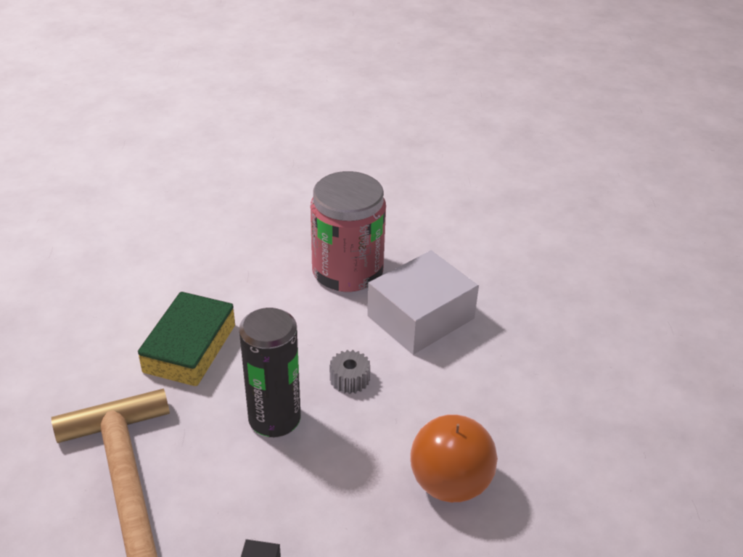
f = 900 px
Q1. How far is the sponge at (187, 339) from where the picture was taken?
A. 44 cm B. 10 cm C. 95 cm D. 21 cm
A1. C

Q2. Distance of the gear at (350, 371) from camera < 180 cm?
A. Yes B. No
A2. A

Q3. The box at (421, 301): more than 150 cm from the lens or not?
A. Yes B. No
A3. B

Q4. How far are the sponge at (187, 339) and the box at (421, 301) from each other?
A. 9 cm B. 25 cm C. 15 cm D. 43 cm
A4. B

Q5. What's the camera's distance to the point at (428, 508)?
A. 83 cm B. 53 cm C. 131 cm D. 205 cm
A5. A

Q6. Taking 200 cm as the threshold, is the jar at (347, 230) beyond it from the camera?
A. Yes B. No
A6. B

